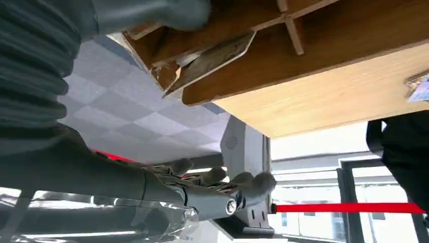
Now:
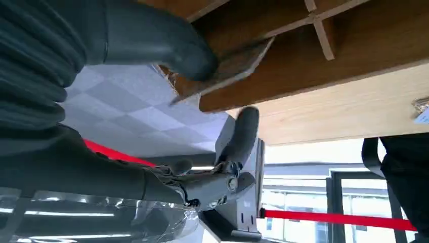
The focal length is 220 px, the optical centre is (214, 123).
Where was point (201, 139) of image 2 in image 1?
[207, 141]
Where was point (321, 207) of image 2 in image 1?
[335, 199]
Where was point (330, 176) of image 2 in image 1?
[340, 167]
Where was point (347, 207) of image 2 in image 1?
[361, 197]
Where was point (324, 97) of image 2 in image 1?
[316, 85]
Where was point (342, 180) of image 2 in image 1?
[353, 170]
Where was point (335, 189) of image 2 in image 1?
[346, 179]
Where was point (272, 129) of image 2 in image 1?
[271, 121]
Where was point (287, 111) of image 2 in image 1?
[282, 102]
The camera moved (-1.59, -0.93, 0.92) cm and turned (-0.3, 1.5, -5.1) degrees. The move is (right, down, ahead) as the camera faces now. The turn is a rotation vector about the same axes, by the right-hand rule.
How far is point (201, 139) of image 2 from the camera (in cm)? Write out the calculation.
Match in image 1: (207, 141)
Lens distortion: small
Corrected for the turn = (207, 141) rotated by (0.3, -1.5, 5.1) degrees = (200, 139)
Parallax in x = 200 − 201 = -1 px, too small to triangulate
Depth by eye ≈ 303.6 cm
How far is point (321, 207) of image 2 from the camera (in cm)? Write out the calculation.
Match in image 1: (335, 199)
Lens distortion: small
Corrected for the turn = (335, 199) rotated by (0.3, -1.5, 5.1) degrees = (320, 207)
Parallax in x = 320 − 321 = -1 px, too small to triangulate
Depth by eye ≈ 337.0 cm
